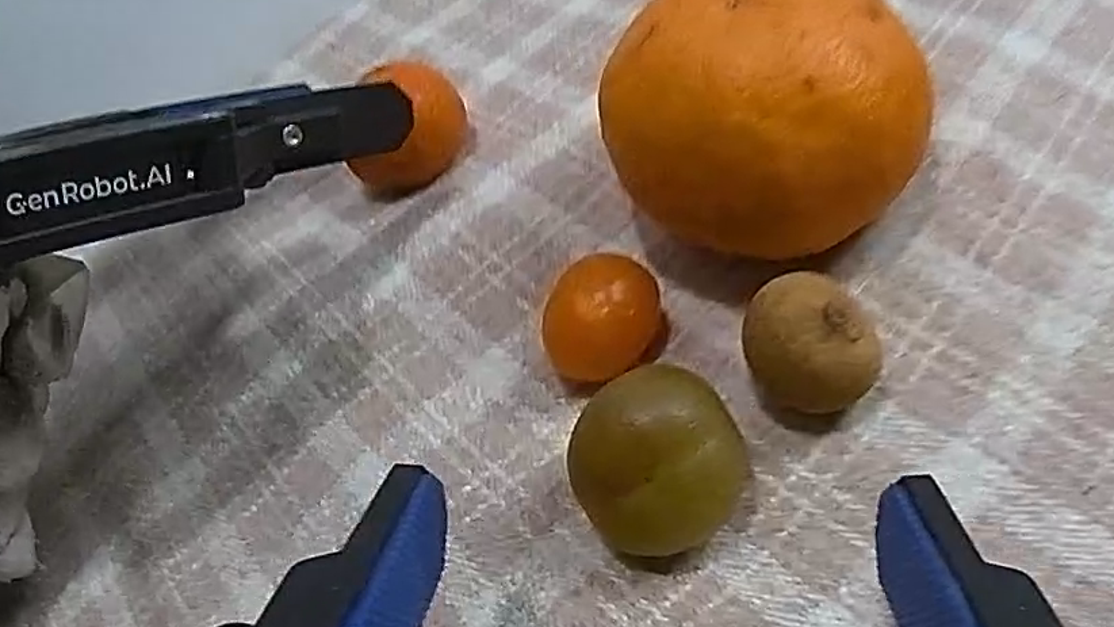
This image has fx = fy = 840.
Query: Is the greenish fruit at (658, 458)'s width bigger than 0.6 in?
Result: Yes.
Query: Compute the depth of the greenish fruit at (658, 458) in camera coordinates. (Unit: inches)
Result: Roughly 5.4 in.
